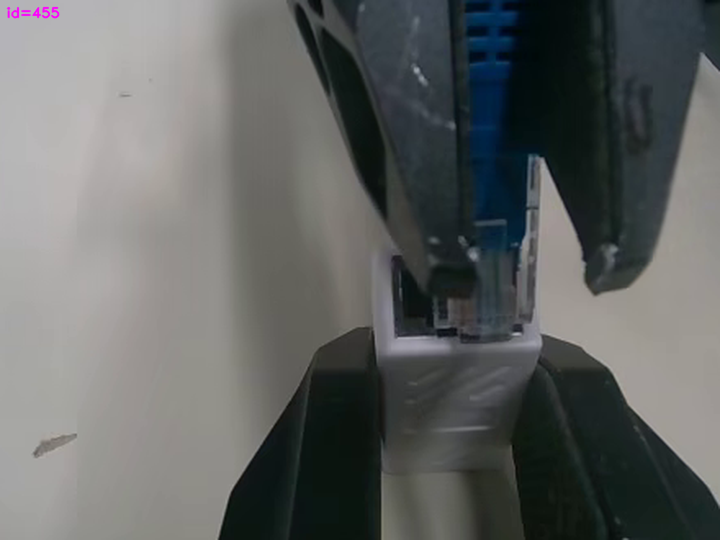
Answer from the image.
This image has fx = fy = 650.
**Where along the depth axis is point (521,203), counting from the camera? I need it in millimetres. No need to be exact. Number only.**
67

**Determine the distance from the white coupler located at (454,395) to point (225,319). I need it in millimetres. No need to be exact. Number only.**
56

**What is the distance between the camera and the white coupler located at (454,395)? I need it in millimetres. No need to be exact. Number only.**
83

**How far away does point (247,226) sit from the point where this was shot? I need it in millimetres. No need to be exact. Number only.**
142

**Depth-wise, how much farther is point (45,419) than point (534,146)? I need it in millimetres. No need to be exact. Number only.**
47

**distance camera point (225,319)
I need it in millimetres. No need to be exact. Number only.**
124

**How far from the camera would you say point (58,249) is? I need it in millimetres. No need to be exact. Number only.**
139

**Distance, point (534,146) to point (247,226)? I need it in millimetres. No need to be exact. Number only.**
89

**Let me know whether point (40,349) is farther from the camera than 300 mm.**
Nope

